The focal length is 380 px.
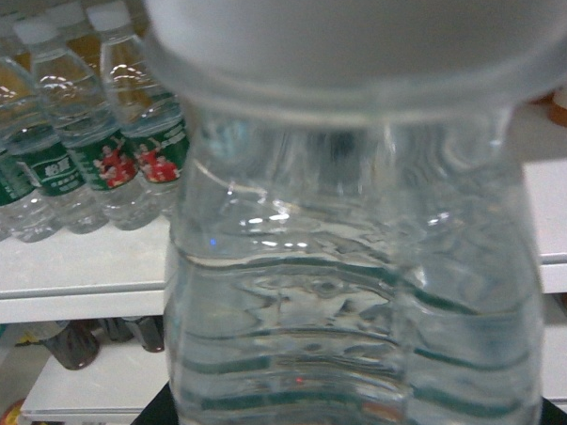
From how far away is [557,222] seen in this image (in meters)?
0.35

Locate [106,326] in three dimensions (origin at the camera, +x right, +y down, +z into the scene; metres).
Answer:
(-0.308, 0.199, 0.648)

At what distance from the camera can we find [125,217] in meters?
0.43

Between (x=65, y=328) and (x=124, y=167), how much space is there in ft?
1.20

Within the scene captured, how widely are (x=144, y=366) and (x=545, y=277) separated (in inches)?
23.90

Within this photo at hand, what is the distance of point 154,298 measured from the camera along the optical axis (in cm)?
37.3

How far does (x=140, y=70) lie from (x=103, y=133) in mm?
88

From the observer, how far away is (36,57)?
315 mm

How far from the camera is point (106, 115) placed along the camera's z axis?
360 mm

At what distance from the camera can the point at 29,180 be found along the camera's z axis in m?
0.41

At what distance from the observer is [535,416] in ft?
0.24

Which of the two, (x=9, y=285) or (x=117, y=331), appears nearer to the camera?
(x=9, y=285)

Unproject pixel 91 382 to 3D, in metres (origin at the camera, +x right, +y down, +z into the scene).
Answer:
(-0.332, 0.294, 0.641)

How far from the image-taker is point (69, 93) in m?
0.34

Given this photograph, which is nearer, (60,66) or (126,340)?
(60,66)

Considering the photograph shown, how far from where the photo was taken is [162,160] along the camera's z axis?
1.216 feet

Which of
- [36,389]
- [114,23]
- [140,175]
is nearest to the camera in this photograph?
[114,23]

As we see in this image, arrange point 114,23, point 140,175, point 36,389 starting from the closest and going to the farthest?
point 114,23
point 140,175
point 36,389

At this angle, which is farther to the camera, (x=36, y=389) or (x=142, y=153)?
(x=36, y=389)

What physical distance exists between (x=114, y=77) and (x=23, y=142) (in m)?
0.14

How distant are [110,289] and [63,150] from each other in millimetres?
152

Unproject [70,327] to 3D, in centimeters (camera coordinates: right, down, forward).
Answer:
(-34.8, 18.9, 60.9)

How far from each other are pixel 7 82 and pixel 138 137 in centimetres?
11.7
